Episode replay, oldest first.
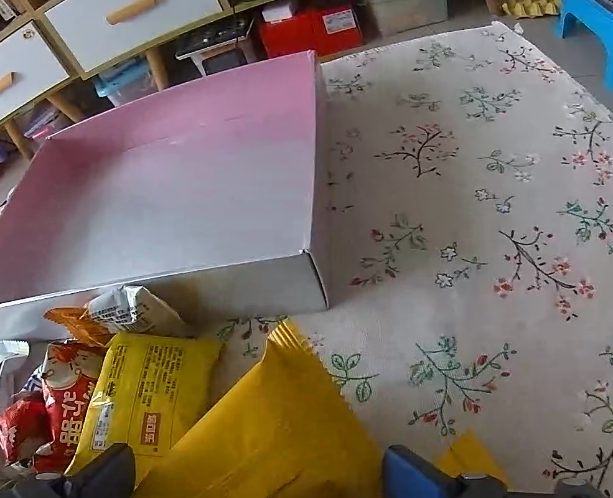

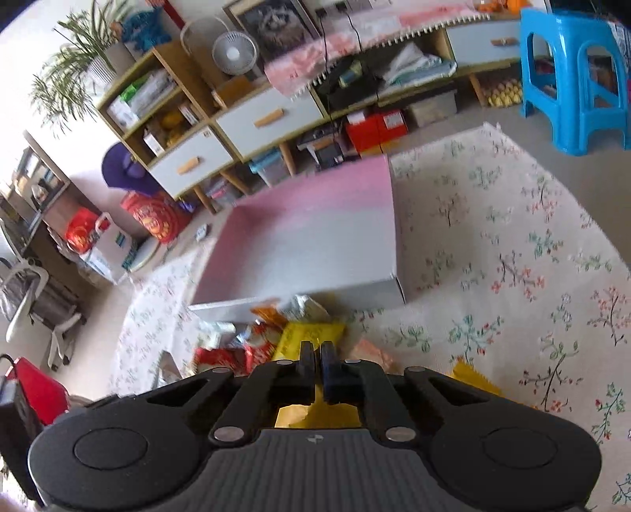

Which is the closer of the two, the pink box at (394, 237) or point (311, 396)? Point (311, 396)
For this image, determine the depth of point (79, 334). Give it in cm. 156.8 centimeters
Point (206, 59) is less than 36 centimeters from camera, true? No
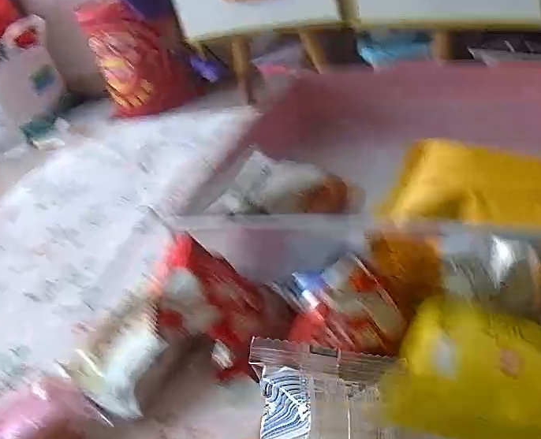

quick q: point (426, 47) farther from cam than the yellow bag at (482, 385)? Yes
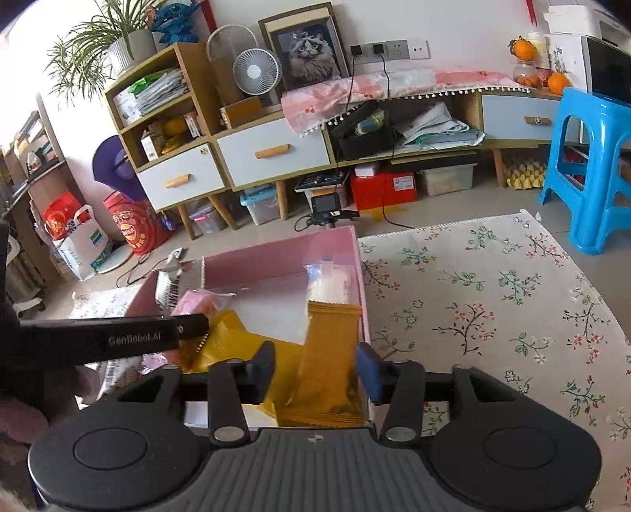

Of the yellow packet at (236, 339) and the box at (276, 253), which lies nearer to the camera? The yellow packet
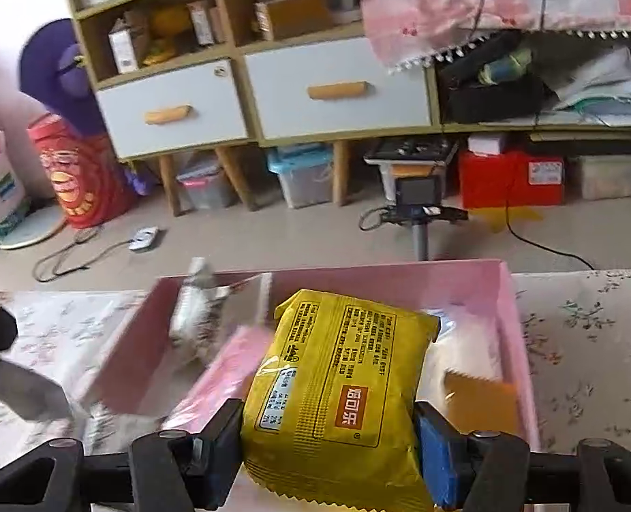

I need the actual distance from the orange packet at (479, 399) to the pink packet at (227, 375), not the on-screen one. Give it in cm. 13.1 centimeters
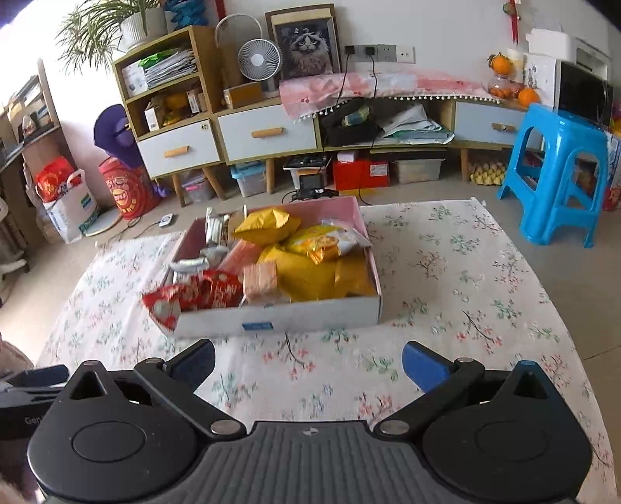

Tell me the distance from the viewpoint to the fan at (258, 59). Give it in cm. 89.5 centimeters
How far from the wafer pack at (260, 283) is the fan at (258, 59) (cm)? 106.9 centimeters
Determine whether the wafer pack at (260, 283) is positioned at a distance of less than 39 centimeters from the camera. Yes
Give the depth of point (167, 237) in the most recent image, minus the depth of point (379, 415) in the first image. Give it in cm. 30.5 centimeters
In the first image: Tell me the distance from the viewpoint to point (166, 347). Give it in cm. 21.4 centimeters
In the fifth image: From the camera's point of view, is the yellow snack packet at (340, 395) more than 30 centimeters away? No
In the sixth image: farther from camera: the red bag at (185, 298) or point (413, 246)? Point (413, 246)
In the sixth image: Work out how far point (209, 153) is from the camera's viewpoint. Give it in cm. 106.2 centimeters
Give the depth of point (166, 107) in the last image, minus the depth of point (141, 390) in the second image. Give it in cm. 64.7 centimeters
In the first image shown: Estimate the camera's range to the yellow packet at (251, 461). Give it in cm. 13.3 centimeters
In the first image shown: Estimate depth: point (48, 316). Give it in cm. 21.7 centimeters
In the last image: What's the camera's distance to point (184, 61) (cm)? 78.4 centimeters
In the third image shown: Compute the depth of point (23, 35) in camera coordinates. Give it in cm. 158.1 centimeters
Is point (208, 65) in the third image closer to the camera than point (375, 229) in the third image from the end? No
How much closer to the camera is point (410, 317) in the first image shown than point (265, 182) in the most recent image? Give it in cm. 100.5 centimeters
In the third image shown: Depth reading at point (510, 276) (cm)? 22.2 centimeters
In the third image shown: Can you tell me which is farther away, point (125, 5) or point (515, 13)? Point (125, 5)
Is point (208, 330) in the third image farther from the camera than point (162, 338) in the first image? Yes
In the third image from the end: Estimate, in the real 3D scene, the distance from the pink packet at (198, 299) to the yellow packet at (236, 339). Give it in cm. 6.2 centimeters
